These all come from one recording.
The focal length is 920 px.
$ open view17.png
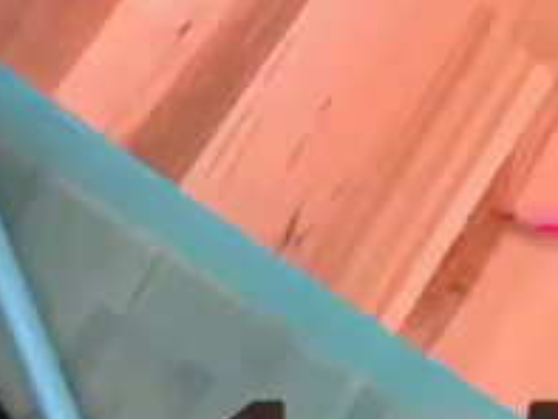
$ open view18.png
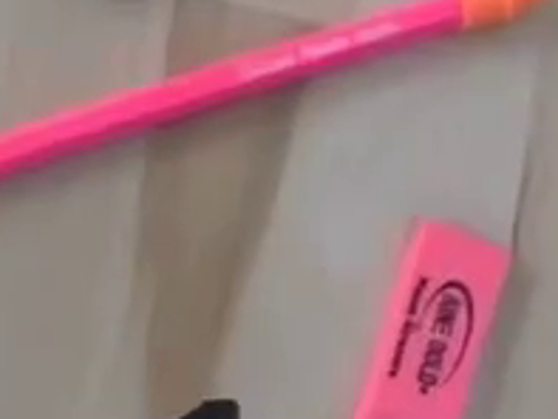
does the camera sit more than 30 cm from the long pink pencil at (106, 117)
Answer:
No
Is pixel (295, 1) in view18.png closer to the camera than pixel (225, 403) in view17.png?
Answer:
Yes
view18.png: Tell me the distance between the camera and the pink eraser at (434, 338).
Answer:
Roughly 19.5 cm
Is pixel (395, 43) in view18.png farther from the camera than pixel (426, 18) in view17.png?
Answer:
No
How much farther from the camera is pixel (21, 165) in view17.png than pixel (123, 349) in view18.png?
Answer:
7.4 cm
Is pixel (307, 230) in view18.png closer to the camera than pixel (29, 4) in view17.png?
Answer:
Yes
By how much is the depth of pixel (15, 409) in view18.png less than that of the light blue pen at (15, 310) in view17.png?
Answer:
7.3 cm
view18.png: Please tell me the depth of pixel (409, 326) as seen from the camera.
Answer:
Roughly 19.5 cm
